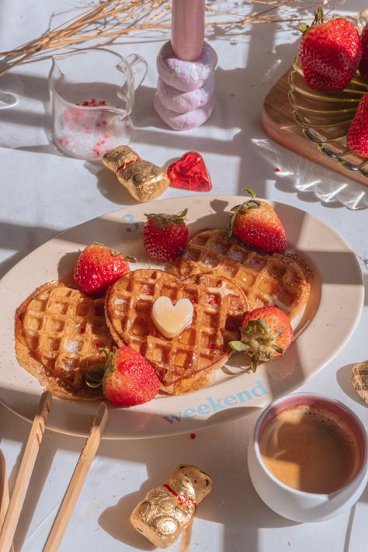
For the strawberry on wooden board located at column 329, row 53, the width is two inches.
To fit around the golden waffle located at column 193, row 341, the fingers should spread four inches.
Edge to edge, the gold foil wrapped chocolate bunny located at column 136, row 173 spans one inch.
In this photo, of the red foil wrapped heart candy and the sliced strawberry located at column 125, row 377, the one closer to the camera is the sliced strawberry.
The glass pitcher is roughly three inches across.
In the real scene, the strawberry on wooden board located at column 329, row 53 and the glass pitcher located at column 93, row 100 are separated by eight inches, point to point.
